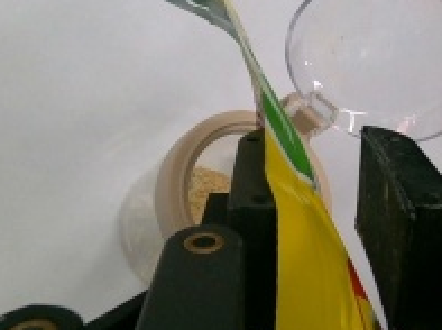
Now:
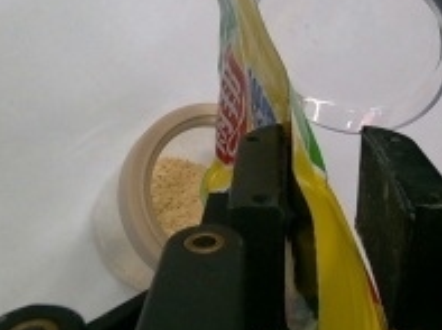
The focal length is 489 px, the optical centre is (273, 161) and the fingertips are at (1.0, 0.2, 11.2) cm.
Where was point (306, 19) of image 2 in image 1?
[343, 32]
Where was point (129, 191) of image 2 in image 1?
[169, 195]
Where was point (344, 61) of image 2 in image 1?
[379, 72]
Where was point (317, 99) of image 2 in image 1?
[352, 111]
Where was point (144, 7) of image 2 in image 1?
[172, 14]
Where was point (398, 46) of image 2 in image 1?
[432, 57]
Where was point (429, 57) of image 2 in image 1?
out of view
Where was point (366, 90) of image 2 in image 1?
[401, 101]
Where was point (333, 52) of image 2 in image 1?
[368, 64]
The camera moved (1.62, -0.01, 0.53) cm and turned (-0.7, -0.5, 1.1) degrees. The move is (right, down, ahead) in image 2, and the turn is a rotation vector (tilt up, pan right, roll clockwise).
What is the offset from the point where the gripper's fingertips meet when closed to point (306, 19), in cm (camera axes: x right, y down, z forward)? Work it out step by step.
Match in image 1: (343, 32)
Lens distortion: small
Without the rotation = (343, 32) rotated by (0.7, 0.5, -1.1) degrees = (345, 24)
Shift in x = 345 - 306 = 39 px
Pixels from centre = 345 - 273 = 72 px
Depth = (focal length * move right - pixels from centre * move ahead) / shift = (489 * 1.62 - 72 * 0.53) / 39 = (792.18 - 38.16) / 39 = 754.02 / 39 = 19.3 cm
Right of the camera = (x - centre x) * depth / focal length = (306 - 273) * 19.3 / 489 = 1.3 cm
Down from the camera = (y - centre y) * depth / focal length = (19 - 161) * 19.3 / 489 = -5.6 cm
Offset = (right, down, depth) - fingertips = (1.3, -5.6, 19.3) - (1.0, 0.2, 11.2) = (0.3, -5.8, 8.1) cm
Between the fingers? no
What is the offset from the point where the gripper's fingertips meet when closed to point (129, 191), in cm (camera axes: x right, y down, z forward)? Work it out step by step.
Match in image 1: (169, 195)
Lens distortion: small
Without the rotation = (169, 195) rotated by (0.7, 0.5, -1.1) degrees = (174, 191)
Shift in x = 174 - 129 = 45 px
Pixels from centre = 174 - 273 = -99 px
Depth = (focal length * move right - pixels from centre * move ahead) / shift = (489 * 1.62 - (-99) * 0.53) / 45 = (792.18 - (-52.47)) / 45 = 844.65 / 45 = 18.8 cm
Right of the camera = (x - centre x) * depth / focal length = (129 - 273) * 18.8 / 489 = -5.5 cm
Down from the camera = (y - centre y) * depth / focal length = (191 - 161) * 18.8 / 489 = 1.2 cm
Offset = (right, down, depth) - fingertips = (-5.5, 1.2, 18.8) - (1.0, 0.2, 11.2) = (-6.5, 1.0, 7.6) cm
Between the fingers? no
